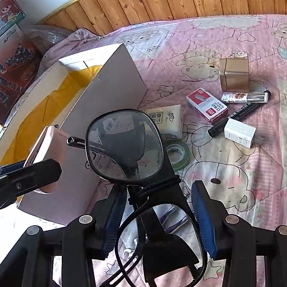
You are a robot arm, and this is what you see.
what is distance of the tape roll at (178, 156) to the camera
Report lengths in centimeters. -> 27.2
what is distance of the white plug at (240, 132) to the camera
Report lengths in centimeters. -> 21.9
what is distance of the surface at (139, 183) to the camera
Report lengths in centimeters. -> 10.9
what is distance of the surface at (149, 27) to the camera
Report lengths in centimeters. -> 58.3
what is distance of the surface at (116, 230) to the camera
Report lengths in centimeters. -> 8.6
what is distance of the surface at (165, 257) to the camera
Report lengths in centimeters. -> 9.8
